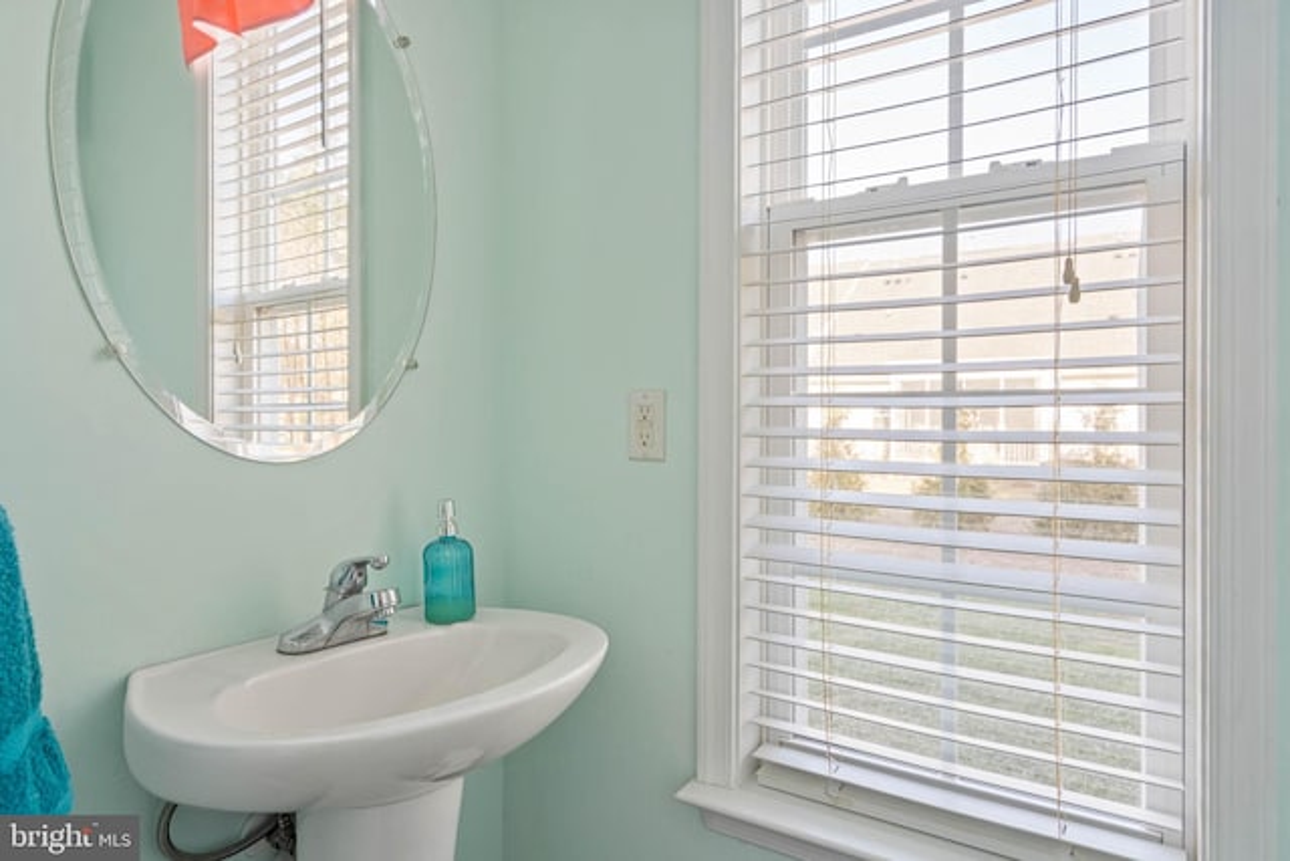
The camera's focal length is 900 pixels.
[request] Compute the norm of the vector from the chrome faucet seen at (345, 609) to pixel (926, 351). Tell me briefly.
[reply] Just about 0.836 m.
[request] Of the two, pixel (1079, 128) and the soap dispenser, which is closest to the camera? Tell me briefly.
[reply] Looks like pixel (1079, 128).
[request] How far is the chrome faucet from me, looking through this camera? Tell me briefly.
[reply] 1.173 m, roughly.
